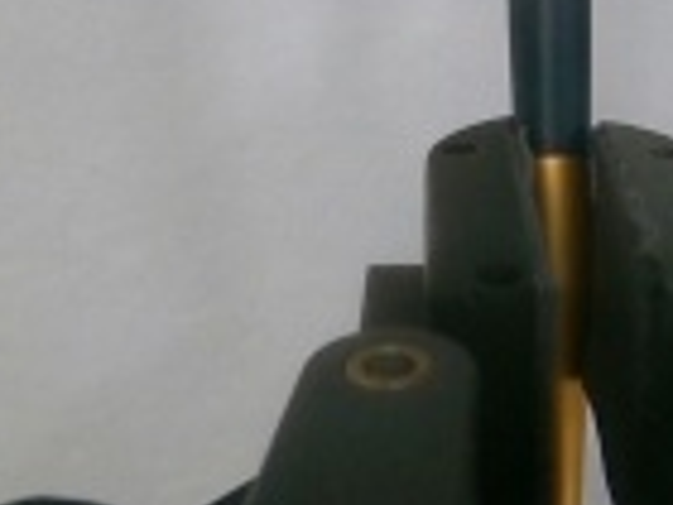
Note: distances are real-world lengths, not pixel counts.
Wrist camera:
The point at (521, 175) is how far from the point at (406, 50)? approx. 7.6 cm
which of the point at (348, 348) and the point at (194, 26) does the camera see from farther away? the point at (194, 26)
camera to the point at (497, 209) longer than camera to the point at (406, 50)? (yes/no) no
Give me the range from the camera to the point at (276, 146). approx. 16.4 cm
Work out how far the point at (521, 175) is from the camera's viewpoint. approx. 9.5 cm
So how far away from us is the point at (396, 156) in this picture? approx. 16.2 cm
